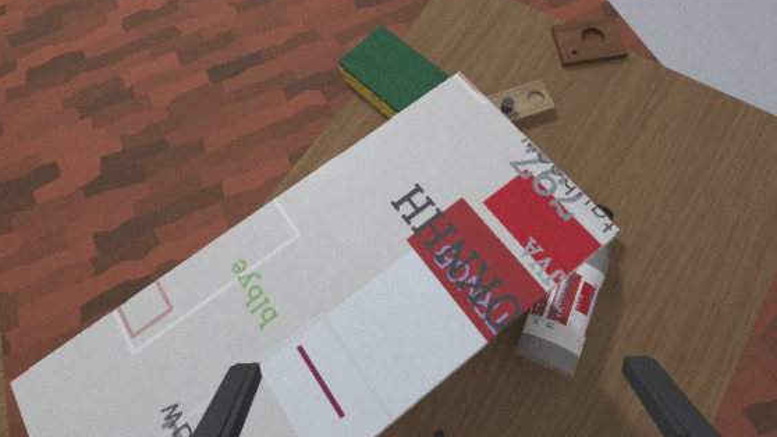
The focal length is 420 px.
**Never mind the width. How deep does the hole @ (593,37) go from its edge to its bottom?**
6 millimeters

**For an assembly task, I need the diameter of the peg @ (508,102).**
12 millimeters

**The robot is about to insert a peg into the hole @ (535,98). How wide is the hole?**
18 millimeters

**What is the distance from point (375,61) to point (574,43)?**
213 millimeters

